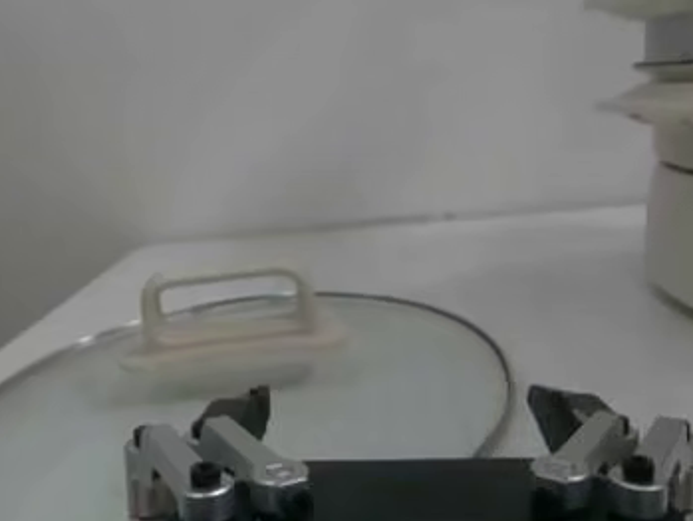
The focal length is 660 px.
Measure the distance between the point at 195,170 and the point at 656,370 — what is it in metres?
0.498

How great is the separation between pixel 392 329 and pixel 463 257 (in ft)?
0.532

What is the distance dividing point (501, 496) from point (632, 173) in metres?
0.608

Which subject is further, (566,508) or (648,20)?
(648,20)

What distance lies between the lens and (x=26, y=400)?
1.192 ft

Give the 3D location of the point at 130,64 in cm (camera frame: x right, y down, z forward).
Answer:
(-21.6, -19.5, 65.3)

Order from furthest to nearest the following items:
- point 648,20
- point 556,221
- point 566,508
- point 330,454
1. point 556,221
2. point 648,20
3. point 330,454
4. point 566,508

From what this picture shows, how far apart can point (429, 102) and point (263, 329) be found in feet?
1.271

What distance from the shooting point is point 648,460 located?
0.157 metres

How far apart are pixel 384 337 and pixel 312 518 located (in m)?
0.257

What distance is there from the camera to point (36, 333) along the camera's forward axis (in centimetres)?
47.9

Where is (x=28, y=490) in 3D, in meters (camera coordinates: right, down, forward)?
(-0.134, 0.097, 0.280)

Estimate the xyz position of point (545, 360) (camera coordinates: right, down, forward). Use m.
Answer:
(0.108, 0.054, 0.353)

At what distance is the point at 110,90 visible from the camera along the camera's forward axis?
661 mm

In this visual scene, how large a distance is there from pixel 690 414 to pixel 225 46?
1.745 feet

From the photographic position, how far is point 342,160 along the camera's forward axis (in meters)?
0.681

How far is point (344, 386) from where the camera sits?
348 millimetres

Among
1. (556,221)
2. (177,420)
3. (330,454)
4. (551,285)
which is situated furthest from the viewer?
(556,221)

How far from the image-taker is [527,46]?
64.7cm

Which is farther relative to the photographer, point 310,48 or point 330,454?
point 310,48

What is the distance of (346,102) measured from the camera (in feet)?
2.178

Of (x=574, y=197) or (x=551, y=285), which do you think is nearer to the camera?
(x=551, y=285)

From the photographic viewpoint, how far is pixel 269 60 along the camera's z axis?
65.2 centimetres
